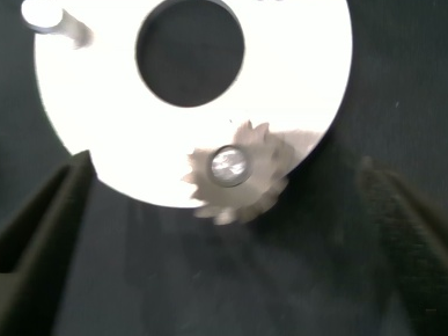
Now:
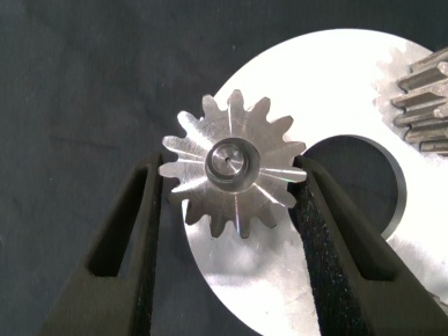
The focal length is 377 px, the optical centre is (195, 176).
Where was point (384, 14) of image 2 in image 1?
out of view
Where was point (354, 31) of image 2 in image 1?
out of view
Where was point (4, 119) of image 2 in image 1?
out of view
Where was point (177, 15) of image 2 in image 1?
out of view
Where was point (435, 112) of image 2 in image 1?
out of view
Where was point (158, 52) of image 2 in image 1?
out of view
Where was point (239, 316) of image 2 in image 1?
[105, 177]
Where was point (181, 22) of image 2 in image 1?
out of view
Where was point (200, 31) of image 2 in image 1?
out of view
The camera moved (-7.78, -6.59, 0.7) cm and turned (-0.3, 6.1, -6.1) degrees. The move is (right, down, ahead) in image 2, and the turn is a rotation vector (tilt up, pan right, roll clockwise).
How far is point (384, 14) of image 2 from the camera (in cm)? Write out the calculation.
In image 1: out of view, so can't triangulate
Depth ≈ 16.3 cm
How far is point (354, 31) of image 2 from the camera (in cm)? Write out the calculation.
In image 1: out of view, so can't triangulate
Depth ≈ 15.6 cm
